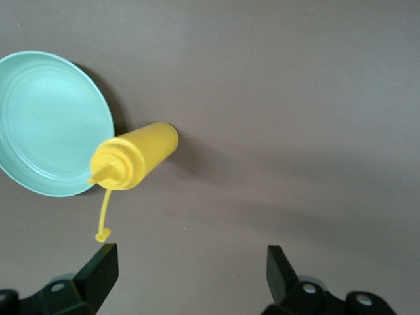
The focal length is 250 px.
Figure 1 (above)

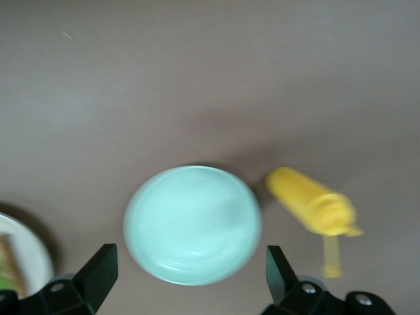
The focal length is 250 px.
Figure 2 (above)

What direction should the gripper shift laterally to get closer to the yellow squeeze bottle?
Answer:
right
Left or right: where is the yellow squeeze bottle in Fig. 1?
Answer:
left
